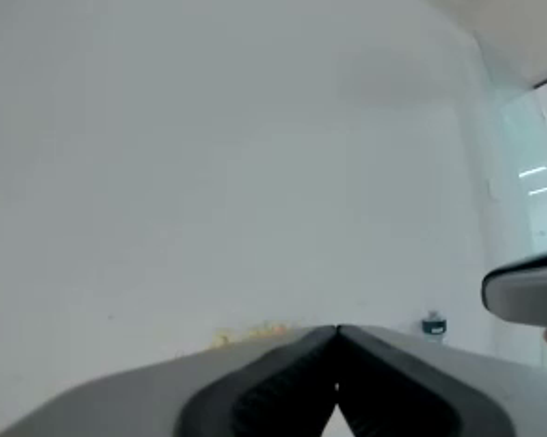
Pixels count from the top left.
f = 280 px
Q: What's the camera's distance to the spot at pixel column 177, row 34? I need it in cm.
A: around 63.0 cm
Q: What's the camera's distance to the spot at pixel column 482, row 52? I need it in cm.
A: around 114.9 cm
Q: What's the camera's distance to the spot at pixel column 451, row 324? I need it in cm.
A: around 74.8 cm
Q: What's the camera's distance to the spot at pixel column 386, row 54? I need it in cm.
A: around 86.4 cm
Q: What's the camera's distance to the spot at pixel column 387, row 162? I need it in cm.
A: around 77.1 cm
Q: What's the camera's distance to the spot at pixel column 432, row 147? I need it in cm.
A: around 85.1 cm
